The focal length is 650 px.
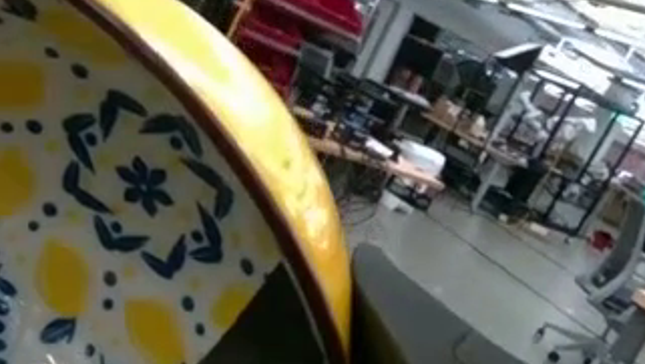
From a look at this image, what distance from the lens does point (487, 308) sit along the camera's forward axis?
12.228ft

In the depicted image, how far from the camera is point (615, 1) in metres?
4.963

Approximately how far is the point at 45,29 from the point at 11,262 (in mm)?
63

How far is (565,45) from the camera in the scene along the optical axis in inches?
210.09

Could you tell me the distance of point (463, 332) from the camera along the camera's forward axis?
0.076 metres

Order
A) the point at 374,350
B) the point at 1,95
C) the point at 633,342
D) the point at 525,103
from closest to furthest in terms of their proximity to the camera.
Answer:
the point at 374,350 < the point at 1,95 < the point at 633,342 < the point at 525,103

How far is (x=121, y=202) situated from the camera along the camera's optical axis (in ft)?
0.490

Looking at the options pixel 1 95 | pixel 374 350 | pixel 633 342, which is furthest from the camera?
pixel 633 342

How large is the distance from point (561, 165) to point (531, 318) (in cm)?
191.4

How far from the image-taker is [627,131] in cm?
513.9

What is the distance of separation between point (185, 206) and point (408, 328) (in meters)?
0.080

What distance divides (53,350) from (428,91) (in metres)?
5.201

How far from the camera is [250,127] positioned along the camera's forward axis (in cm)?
8.4

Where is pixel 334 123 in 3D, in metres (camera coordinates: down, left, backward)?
(-0.242, -0.040, -2.676)

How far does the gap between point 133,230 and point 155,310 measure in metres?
0.020

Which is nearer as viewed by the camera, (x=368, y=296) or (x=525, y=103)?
(x=368, y=296)

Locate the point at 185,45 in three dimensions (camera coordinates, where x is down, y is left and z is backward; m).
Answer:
(-0.019, 0.019, -0.086)

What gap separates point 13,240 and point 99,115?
0.140 feet

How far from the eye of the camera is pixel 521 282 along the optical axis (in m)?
4.418

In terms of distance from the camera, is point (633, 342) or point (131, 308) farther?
point (633, 342)

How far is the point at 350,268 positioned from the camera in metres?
0.096

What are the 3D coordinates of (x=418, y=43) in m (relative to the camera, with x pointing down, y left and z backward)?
(-1.090, -0.737, -5.126)

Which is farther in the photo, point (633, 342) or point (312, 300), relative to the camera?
point (633, 342)
